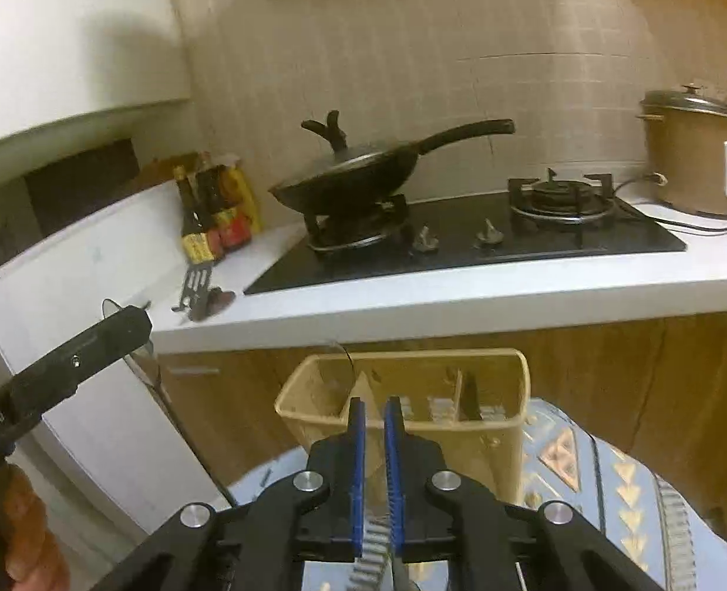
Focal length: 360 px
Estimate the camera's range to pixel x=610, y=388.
~17.0 inches.
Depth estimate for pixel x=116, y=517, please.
~24.4 inches.
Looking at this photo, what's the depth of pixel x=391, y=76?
~31.9 inches.
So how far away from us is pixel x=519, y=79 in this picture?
~28.7 inches.
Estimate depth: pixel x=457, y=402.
~9.7 inches.
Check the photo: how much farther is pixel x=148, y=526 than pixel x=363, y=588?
~14.8 inches.
